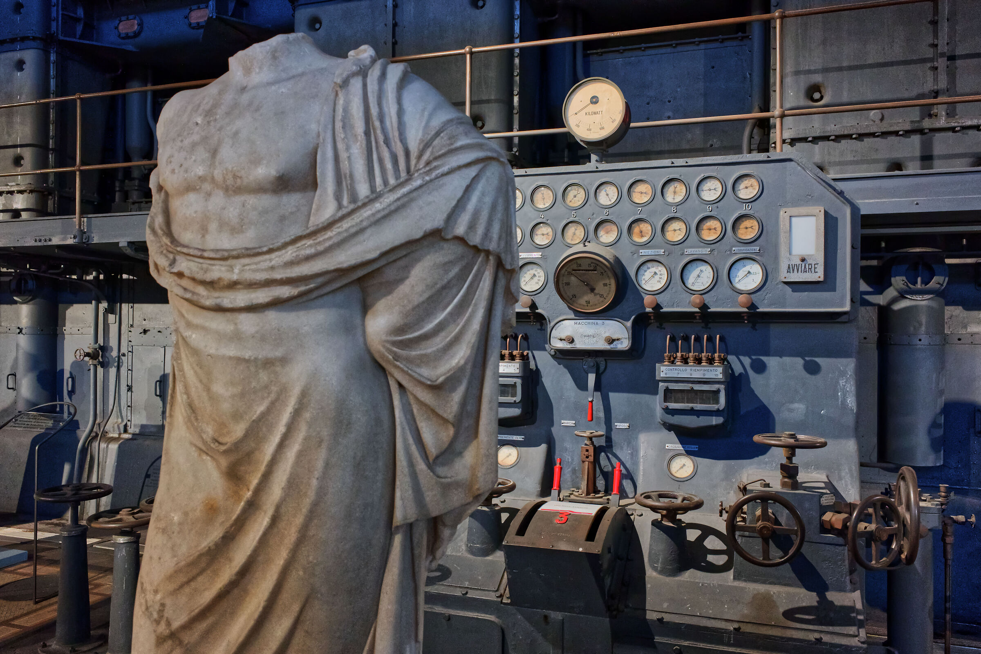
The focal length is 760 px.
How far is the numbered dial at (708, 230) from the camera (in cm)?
369.4
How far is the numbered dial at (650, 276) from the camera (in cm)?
324.2
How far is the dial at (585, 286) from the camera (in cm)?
327.0
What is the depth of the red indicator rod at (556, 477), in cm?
370.0
